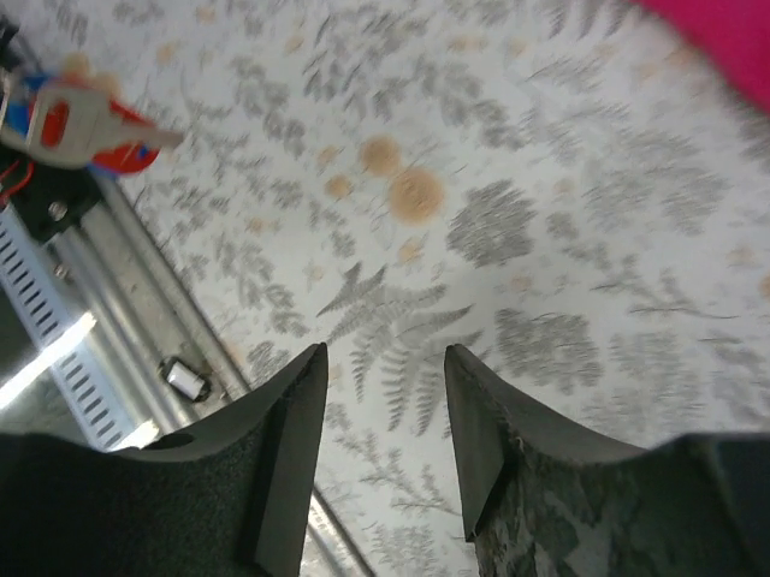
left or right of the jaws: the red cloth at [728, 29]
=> Right
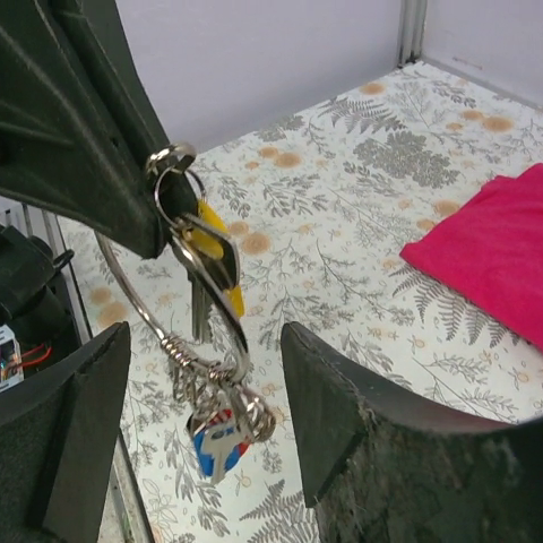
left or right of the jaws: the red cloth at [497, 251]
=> Right
